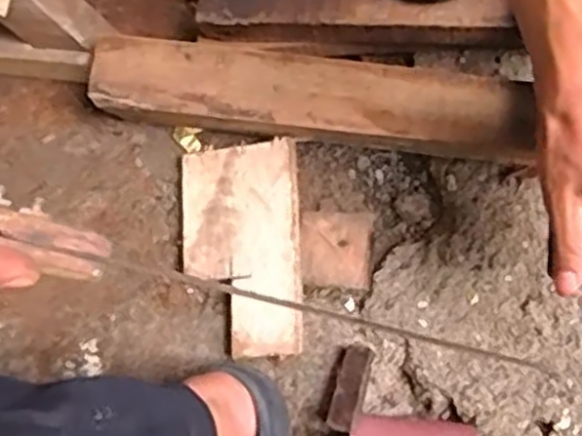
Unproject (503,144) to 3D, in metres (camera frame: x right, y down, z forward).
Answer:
(0.166, -0.057, 0.590)

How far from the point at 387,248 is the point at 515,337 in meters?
0.130

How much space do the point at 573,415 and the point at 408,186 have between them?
233mm

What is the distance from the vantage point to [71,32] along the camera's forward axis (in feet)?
2.169

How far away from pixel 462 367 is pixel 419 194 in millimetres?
150

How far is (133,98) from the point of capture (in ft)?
2.124

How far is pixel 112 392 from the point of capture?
513 mm

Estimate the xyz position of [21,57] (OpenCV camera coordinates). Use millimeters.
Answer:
(-225, -140, 703)

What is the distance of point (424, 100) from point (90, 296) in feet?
1.075

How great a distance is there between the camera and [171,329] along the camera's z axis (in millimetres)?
688

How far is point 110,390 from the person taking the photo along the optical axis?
51.4 cm

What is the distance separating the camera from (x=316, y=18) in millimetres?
636

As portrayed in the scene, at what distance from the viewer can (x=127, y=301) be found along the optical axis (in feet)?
2.301

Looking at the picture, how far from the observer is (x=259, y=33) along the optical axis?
66.5 centimetres

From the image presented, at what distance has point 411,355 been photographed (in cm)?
64.5

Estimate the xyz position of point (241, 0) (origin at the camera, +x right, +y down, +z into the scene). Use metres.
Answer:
(-0.038, -0.182, 0.653)
